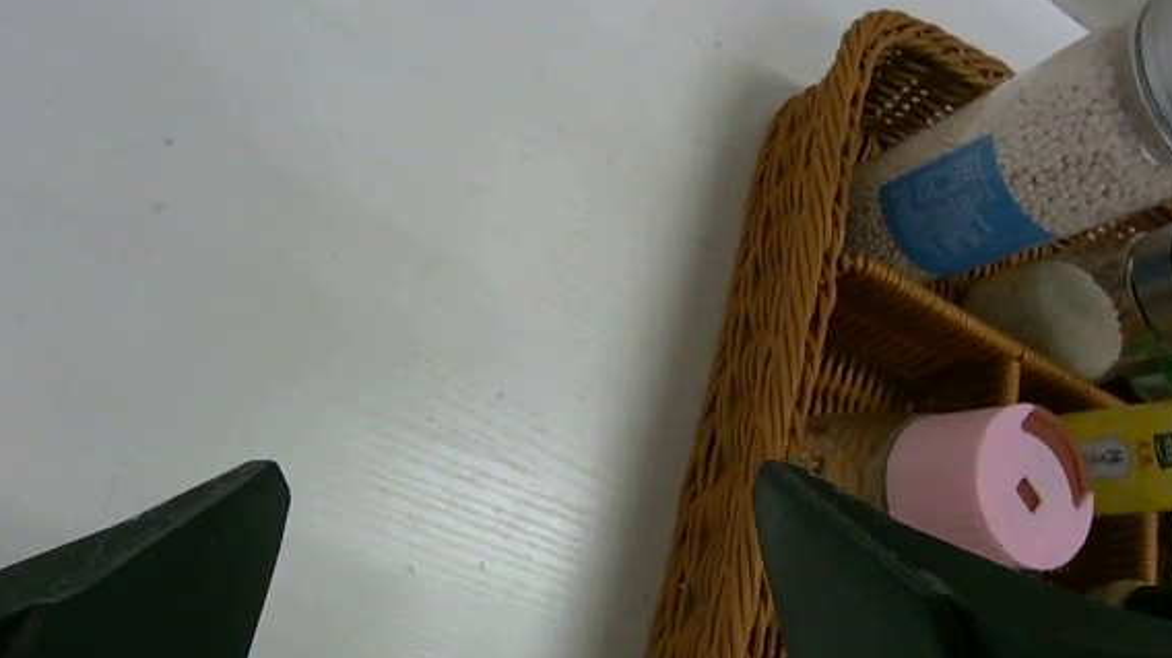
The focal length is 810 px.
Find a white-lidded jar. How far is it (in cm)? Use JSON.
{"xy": [1100, 133], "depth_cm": 24.2}
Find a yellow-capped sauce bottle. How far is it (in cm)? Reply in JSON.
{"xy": [1150, 452], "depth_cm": 27.5}
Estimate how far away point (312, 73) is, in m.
0.290
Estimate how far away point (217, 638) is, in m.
0.120
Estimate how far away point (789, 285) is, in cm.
28.2
